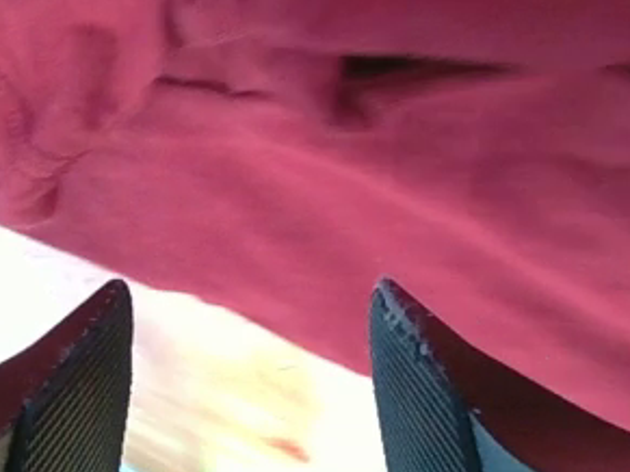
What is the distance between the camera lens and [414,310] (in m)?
0.126

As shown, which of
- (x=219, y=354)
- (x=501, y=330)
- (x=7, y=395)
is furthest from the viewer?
(x=219, y=354)

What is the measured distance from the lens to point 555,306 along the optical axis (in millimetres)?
175

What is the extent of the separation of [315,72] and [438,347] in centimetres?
5.9

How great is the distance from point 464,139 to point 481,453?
8.6 centimetres

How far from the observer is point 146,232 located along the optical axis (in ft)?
0.793

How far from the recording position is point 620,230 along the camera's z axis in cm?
15.3

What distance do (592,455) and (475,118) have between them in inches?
3.29

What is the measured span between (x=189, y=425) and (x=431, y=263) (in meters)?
0.205

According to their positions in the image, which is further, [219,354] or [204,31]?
[219,354]

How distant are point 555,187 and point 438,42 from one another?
0.041m

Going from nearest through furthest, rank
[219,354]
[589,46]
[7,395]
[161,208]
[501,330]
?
[7,395], [589,46], [501,330], [161,208], [219,354]

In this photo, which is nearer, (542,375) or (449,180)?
(449,180)

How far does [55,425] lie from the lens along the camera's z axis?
8.9 cm

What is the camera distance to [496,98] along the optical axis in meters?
0.143

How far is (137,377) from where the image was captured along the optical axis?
356 mm

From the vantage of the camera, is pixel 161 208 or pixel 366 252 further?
pixel 161 208

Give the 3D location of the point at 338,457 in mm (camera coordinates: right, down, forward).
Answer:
(8, 76, 297)

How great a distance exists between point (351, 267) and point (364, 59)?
0.068 meters

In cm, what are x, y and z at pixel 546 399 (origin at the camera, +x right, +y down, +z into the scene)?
(2.5, 1.8, 9.4)

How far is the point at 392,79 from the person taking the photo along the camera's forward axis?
0.146 m

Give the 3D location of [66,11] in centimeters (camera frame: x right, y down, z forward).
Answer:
(-5.0, -4.5, 16.2)

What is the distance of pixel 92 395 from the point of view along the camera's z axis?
10.7 cm
